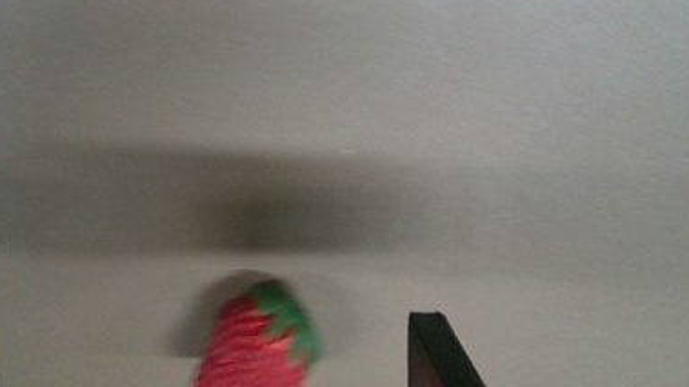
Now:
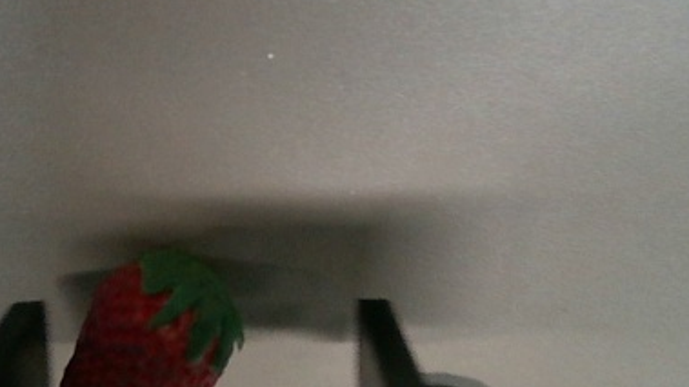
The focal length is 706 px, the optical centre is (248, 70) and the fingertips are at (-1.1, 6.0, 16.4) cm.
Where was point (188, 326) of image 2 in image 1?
[288, 339]
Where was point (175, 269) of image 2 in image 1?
[278, 299]
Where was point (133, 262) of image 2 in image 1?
[247, 293]
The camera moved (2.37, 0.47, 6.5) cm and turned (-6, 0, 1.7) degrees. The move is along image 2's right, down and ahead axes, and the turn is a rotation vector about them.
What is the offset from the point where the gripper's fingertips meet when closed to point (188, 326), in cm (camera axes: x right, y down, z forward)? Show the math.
Match in image 1: (288, 339)
Lens distortion: small
Without the rotation = (288, 339) rotated by (6, 0, -1.7) degrees = (293, 256)
Parallax in x = 293 - 188 = 105 px
Pixels from centre = 293 - 248 = 45 px
Depth = (focal length * move right - pixels from centre * move ahead) / parallax = (706 * 2.37 - 45 * 6.5) / 105 = (1673.22 - 292.5) / 105 = 1380.72 / 105 = 13.1 cm
Right of the camera = (x - centre x) * depth / focal length = (188 - 248) * 13.1 / 706 = -1.1 cm
Down from the camera = (y - centre y) * depth / focal length = (326 - 70) * 13.1 / 706 = 4.8 cm
From the fingertips = (right, down, depth) - fingertips = (-1.1, 4.8, 13.1) - (-1.1, 6.0, 16.4) = (0.0, -1.2, -3.3) cm
Between the fingers? maybe
